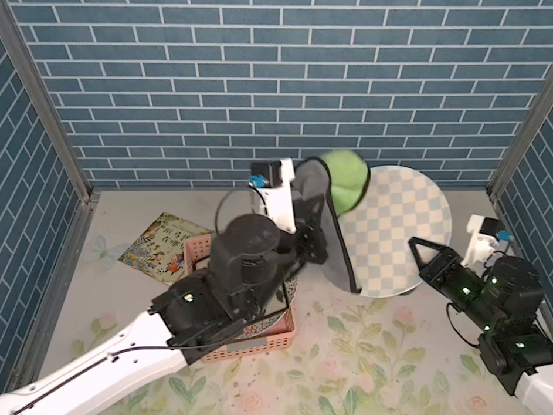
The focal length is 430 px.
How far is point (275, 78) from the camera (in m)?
1.01
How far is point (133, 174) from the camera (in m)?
1.23
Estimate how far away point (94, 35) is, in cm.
92.4
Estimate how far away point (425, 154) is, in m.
1.18
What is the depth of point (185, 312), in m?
0.47
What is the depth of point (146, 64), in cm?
96.7
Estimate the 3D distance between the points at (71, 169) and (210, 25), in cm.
57.1
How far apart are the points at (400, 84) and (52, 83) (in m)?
0.81
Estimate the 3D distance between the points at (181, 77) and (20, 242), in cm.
51.9
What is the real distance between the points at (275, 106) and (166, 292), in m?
0.70
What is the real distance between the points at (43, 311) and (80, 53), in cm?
60.6
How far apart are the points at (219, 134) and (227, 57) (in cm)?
21.2
